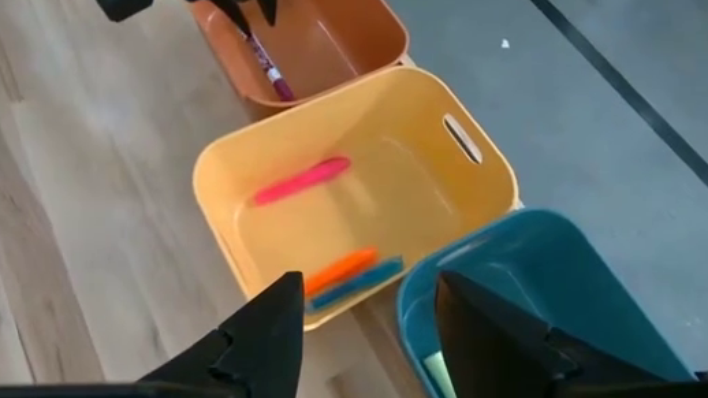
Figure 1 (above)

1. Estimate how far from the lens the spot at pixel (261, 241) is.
0.355 meters.
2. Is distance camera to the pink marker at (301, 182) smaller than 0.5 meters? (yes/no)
Yes.
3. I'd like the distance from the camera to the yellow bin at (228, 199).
0.346 meters.
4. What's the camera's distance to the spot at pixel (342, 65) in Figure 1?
0.443 meters.
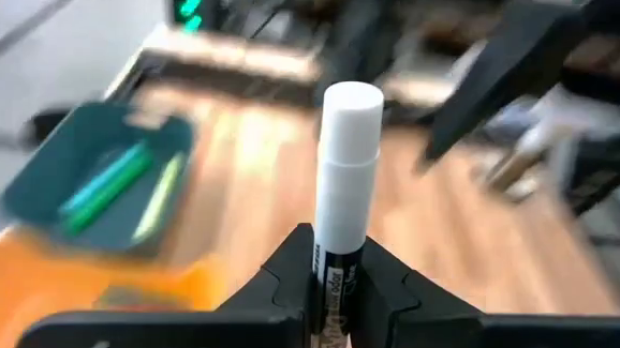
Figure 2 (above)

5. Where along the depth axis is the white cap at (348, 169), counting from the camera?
0.064 meters.
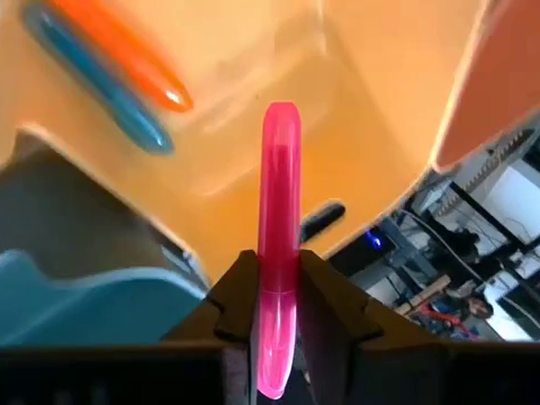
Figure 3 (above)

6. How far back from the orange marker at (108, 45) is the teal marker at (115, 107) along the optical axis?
0.020 meters.
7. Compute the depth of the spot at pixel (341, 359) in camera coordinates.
0.067 meters.
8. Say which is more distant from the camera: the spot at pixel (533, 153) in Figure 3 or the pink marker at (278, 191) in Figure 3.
The spot at pixel (533, 153) in Figure 3.
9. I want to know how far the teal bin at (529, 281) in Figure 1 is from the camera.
0.360 meters.
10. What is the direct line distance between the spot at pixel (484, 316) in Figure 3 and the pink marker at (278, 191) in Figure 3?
3.026 meters.
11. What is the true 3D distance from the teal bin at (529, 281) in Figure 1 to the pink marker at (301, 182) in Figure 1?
0.201 meters.
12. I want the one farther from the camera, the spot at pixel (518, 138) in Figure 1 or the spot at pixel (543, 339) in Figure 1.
The spot at pixel (518, 138) in Figure 1.
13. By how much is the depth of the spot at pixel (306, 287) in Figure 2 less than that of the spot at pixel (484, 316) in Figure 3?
2.554 meters.
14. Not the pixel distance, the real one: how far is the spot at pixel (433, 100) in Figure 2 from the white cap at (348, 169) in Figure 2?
0.695 meters.
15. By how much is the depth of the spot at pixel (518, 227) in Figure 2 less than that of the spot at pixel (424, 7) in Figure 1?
1.113 meters.
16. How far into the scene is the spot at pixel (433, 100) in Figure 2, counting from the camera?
0.701 meters.
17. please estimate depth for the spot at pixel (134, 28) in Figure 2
2.358 meters.
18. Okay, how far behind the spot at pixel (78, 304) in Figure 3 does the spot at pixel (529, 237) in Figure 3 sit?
2.921 meters.
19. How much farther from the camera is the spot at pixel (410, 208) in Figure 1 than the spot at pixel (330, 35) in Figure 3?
0.188 meters.
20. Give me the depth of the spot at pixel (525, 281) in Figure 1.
0.362 meters.
